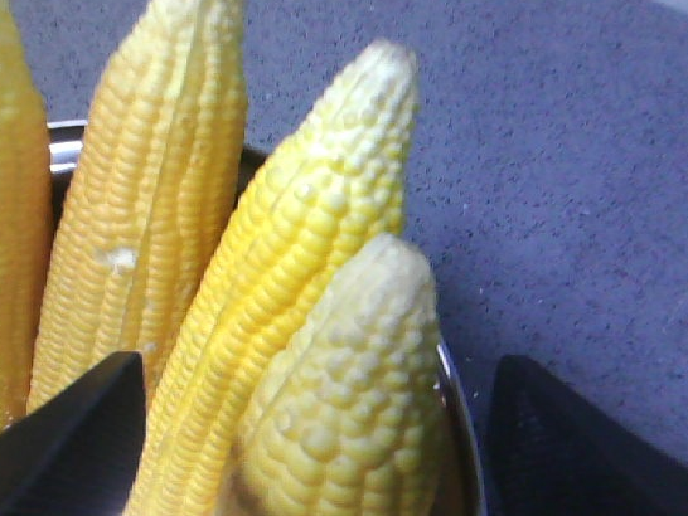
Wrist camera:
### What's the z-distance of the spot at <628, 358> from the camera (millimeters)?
300

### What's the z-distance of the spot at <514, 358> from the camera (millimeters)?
128

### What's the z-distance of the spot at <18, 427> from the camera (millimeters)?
87

